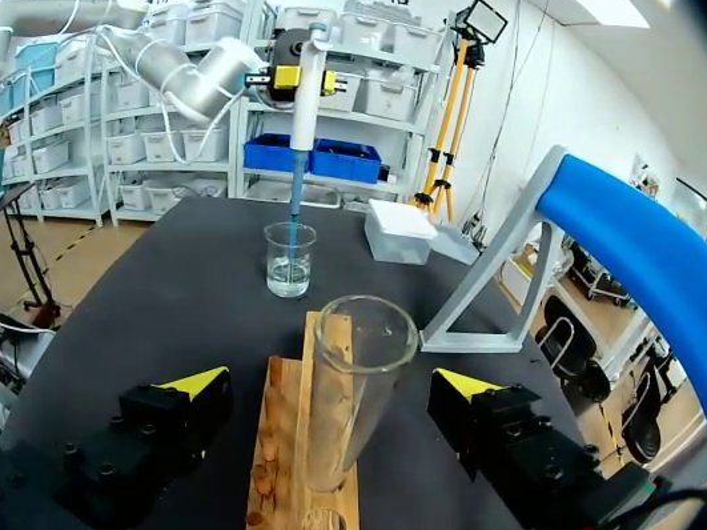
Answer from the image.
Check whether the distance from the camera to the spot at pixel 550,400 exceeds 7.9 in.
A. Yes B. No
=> A
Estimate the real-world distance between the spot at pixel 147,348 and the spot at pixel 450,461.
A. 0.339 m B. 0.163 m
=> A
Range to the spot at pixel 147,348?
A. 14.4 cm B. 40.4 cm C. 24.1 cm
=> C
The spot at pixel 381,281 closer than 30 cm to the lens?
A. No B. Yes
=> A
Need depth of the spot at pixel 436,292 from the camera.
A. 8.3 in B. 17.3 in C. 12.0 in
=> B
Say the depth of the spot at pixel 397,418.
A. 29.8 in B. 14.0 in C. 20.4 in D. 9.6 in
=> D
